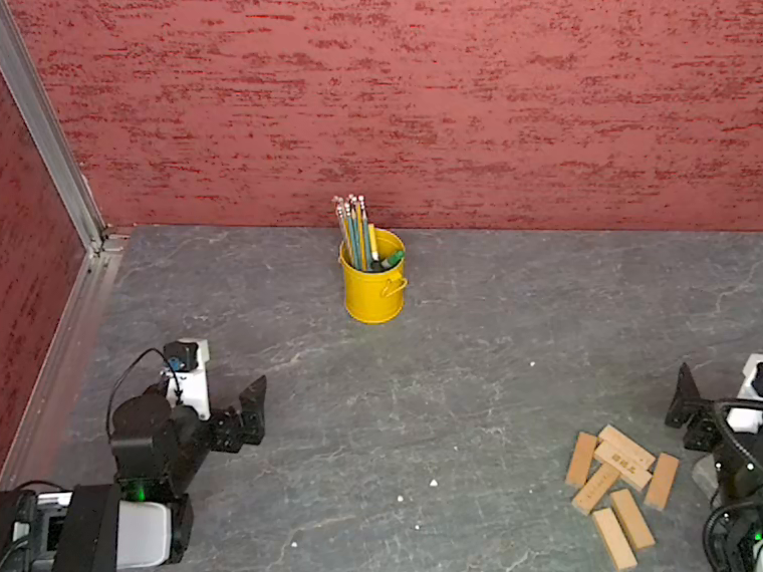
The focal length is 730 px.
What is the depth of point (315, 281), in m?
1.175
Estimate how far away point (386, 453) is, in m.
0.979
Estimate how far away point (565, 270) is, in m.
1.193
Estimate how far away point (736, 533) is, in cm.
73.5
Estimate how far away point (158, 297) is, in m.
1.144
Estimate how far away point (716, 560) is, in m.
0.727
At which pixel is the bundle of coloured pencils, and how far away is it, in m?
(362, 244), 1.053 m
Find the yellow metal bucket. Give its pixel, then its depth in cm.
(373, 295), 106.3 cm
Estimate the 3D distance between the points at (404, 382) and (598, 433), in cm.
27.8
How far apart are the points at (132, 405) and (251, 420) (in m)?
0.151
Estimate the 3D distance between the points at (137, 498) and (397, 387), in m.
0.405
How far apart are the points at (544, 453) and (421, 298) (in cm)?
31.5
